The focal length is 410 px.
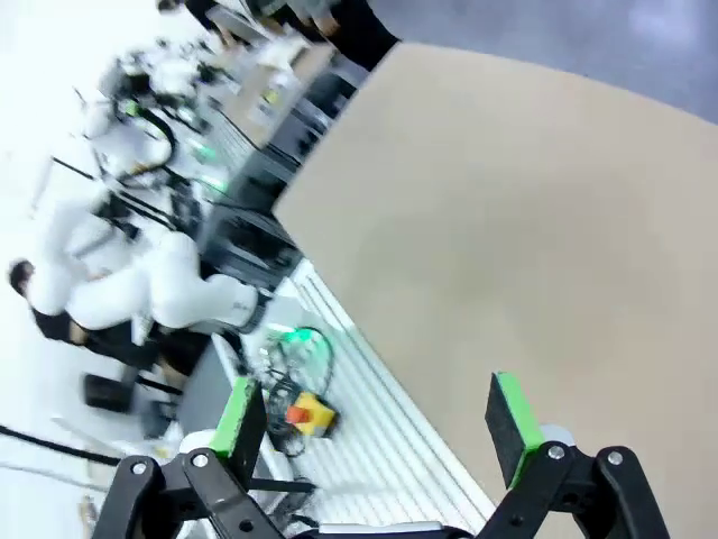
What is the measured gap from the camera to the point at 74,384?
7.805 ft

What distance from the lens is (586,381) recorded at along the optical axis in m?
0.424

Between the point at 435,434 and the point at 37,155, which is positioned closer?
the point at 435,434

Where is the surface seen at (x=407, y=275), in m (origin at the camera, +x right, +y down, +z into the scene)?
(0.080, -0.001, 0.683)

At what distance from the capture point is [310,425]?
2.701ft

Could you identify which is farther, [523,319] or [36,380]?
[36,380]

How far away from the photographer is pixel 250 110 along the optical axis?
79.69 inches

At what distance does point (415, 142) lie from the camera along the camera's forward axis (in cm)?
79.5

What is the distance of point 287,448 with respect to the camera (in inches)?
36.83

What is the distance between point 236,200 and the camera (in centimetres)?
186.1

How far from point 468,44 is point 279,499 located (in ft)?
8.271

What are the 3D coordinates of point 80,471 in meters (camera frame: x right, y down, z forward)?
(-1.665, 1.155, 1.799)

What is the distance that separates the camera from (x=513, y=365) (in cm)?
49.8

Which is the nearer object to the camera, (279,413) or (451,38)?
(279,413)

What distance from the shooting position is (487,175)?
0.640 m

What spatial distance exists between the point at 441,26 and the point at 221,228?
2.023 m

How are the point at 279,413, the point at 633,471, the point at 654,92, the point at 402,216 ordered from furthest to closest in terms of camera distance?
the point at 654,92
the point at 279,413
the point at 402,216
the point at 633,471

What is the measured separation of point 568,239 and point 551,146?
0.557ft

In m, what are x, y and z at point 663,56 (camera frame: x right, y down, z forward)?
(1.364, -0.988, 1.259)

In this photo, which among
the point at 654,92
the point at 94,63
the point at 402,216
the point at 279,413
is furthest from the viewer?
the point at 94,63

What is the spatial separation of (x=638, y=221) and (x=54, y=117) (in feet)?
13.577

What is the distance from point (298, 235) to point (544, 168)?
590mm

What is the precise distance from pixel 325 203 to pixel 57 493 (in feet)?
7.796
